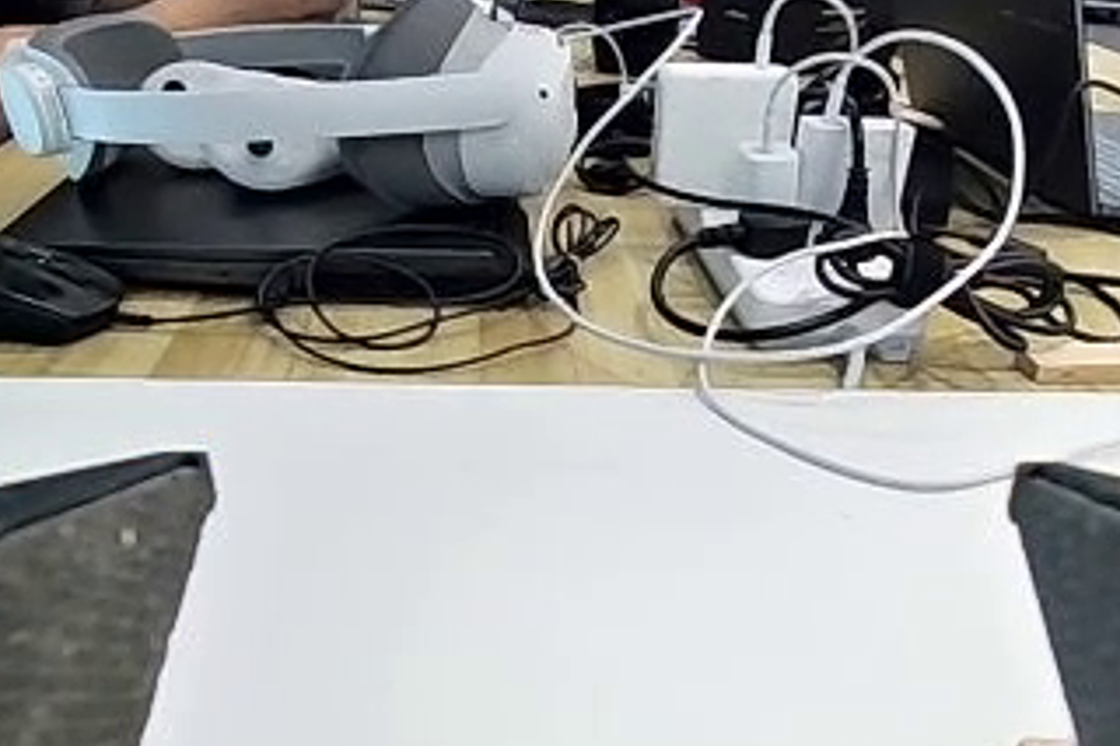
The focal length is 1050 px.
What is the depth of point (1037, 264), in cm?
50.4
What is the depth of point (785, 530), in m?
0.360
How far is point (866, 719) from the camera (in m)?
0.286
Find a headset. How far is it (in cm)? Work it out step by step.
Position in the image: (435, 106)
Endpoints: (18, 140), (571, 77)
Span in the image = √((571 - 18)² + (140 - 77)²) = 557 px
Real span ≈ 26.6 cm
Depth = focal length · real span / span in the image = 1050 · 26.6 / 557 = 50.1 cm
